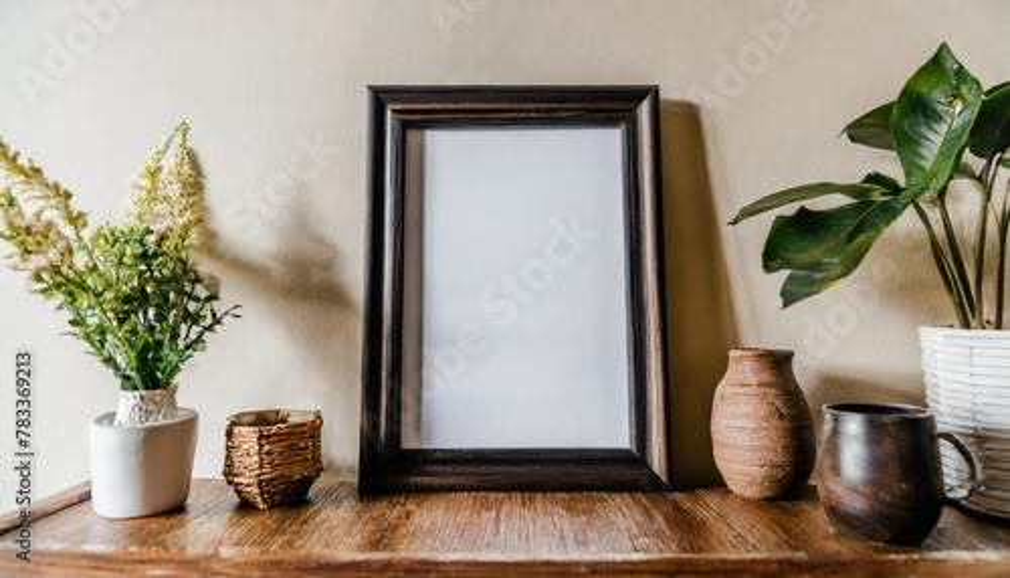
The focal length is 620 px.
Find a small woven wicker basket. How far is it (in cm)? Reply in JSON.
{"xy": [273, 455], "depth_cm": 50.4}
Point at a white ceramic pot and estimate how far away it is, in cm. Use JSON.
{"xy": [142, 465], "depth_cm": 49.1}
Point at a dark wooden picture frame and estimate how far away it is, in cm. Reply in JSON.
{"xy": [409, 273], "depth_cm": 58.4}
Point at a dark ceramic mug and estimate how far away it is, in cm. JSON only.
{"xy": [885, 471], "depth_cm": 42.5}
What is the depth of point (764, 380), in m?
0.523
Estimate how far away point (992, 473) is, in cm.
47.8
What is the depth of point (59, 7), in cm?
63.6
